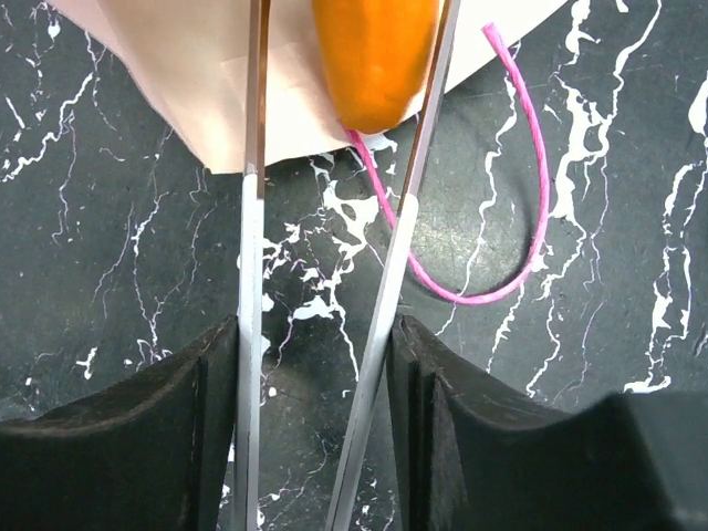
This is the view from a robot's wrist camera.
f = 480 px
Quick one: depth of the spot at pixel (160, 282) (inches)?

approximately 9.1 in

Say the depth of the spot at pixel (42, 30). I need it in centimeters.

approximately 23.0 cm

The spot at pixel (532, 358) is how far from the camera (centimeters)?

approximately 23.4 cm

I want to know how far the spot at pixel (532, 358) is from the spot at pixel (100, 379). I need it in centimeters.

approximately 21.1 cm

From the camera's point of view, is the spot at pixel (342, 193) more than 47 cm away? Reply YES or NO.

NO

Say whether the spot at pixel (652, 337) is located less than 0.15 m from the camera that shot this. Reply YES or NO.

NO

